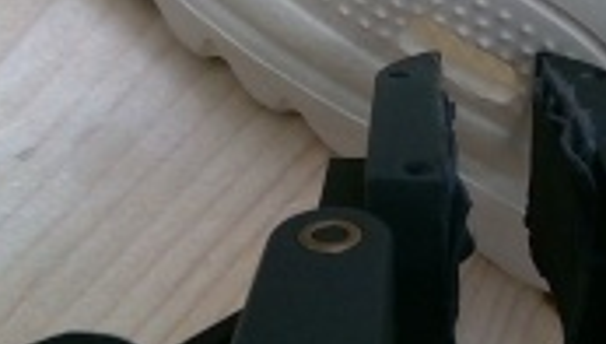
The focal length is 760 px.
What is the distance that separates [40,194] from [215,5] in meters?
0.04

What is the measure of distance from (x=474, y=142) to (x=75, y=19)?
2.84 inches

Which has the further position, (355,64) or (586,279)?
(355,64)

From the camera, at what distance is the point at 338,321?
0.206 ft

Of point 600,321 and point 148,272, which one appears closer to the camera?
point 600,321

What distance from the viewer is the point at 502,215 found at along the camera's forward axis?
115 millimetres

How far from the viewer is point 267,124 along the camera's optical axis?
0.454 ft

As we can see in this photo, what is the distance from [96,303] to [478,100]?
68 millimetres

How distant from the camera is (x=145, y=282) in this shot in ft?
0.42

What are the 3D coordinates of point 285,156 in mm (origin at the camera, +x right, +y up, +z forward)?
(-3, 3, 138)

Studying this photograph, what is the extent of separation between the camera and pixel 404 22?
0.10m

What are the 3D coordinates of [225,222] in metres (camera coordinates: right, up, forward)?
(-0.012, -0.008, 0.133)

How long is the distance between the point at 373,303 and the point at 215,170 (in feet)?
0.24

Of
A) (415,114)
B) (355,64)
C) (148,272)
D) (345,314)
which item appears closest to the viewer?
(345,314)

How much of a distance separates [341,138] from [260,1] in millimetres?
28

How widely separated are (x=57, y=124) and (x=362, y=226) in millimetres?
75

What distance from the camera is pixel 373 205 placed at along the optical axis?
0.08 metres

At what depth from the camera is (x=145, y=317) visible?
127mm

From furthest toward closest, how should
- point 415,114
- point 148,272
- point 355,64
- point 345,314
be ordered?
point 148,272, point 355,64, point 415,114, point 345,314

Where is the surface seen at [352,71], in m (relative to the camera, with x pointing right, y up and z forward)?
(0.007, 0.014, 0.107)

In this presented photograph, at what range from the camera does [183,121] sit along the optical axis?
0.443 ft

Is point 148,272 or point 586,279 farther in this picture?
point 148,272

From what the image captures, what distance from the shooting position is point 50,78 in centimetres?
13.2
